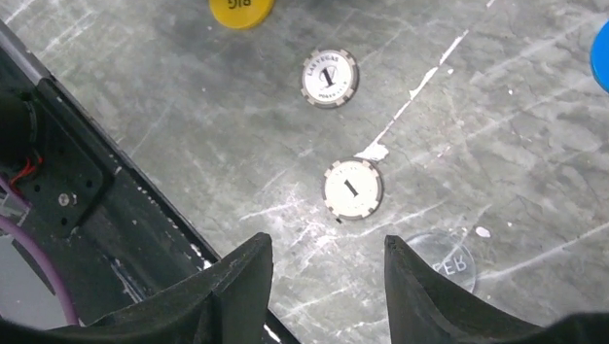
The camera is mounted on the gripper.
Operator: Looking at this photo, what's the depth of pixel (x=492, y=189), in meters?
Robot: Depth: 0.235 meters.
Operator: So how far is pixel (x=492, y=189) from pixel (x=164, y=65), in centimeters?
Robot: Around 25.1 centimeters.
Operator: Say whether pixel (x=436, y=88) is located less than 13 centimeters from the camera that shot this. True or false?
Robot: false
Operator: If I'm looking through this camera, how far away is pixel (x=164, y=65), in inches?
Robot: 13.0 inches or so.
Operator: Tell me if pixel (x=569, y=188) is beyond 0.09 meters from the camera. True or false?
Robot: true
